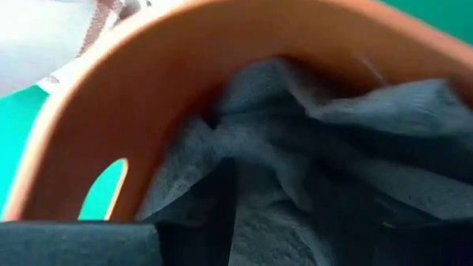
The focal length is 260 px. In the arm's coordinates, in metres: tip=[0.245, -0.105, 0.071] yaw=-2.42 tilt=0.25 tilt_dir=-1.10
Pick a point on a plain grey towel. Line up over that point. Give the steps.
Plain grey towel: at (403, 150)
Spot straight below the gripper: (272, 170)
Gap right in the picture ≈ 0.046 m
Gap up in the picture ≈ 0.011 m
Picture right, in the arm's axes = (cos(yaw), sin(yaw)) = (cos(-2.42), sin(-2.42)) = (-0.751, -0.661)
Picture up, in the arm's axes = (-sin(yaw), cos(yaw)) = (0.661, -0.751)
Move = gap right · picture right + gap up · picture up = 0.046 · (-0.751, -0.661) + 0.011 · (0.661, -0.751) = (-0.027, -0.039) m
New position = tip + move = (0.245, -0.105) + (-0.027, -0.039) = (0.218, -0.144) m
Distance to move = √((-0.027)² + (-0.039)²) = 0.047 m
Lined up before moving (within 0.02 m)? 0.047 ≥ 0.02, so no
